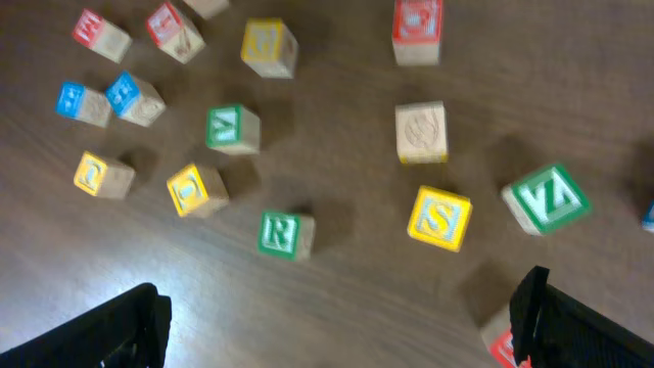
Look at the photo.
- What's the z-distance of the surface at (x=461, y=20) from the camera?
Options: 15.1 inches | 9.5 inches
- 9.5 inches
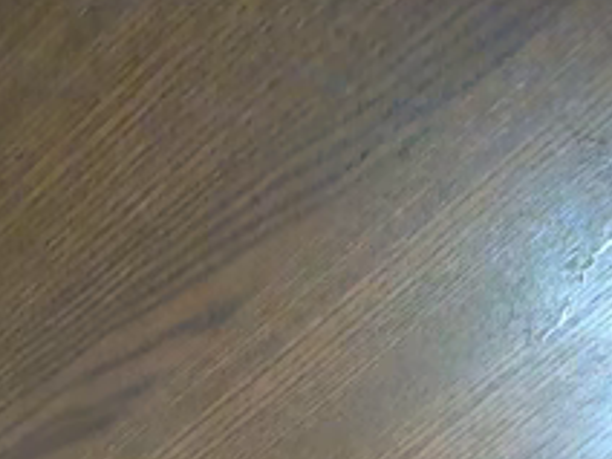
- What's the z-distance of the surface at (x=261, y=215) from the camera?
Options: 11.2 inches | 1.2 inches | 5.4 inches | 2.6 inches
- 11.2 inches
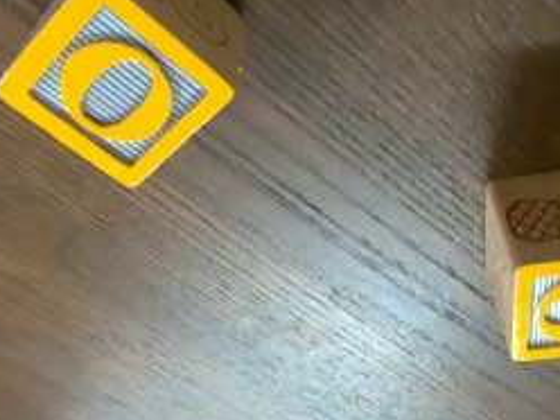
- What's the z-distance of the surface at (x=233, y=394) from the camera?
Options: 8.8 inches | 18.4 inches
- 8.8 inches
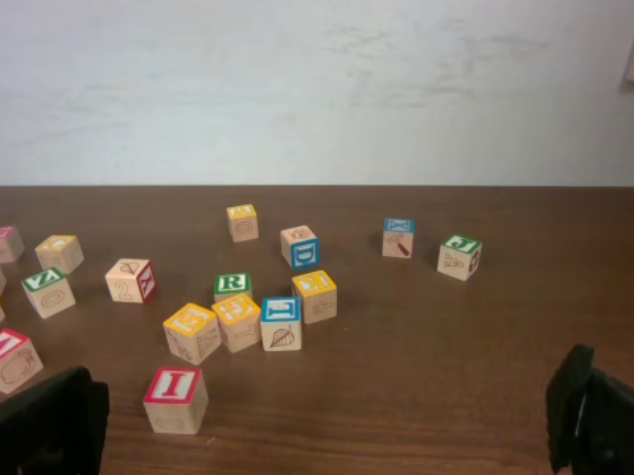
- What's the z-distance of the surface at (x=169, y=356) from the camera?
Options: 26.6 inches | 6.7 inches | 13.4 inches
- 13.4 inches
